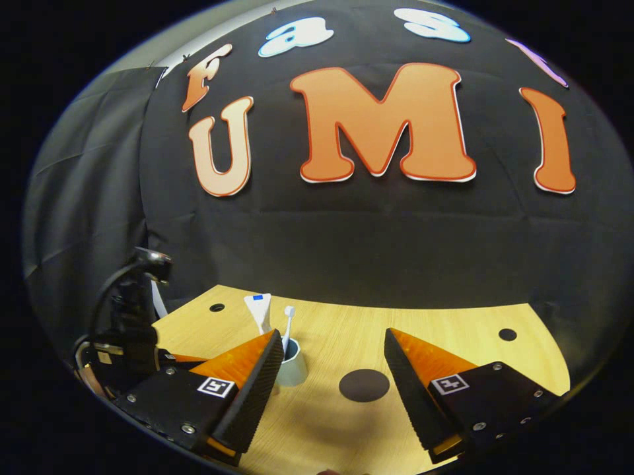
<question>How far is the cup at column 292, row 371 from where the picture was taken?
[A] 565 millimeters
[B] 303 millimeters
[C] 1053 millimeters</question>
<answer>B</answer>
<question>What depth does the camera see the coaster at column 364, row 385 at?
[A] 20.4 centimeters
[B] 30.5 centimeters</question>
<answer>B</answer>
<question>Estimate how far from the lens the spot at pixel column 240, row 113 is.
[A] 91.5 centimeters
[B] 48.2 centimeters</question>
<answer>B</answer>
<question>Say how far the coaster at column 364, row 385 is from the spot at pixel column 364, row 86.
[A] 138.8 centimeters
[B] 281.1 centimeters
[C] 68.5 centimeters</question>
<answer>C</answer>
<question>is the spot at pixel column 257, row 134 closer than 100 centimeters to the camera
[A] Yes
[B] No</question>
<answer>A</answer>
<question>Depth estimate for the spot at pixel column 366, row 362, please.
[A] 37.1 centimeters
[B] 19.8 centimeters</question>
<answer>A</answer>
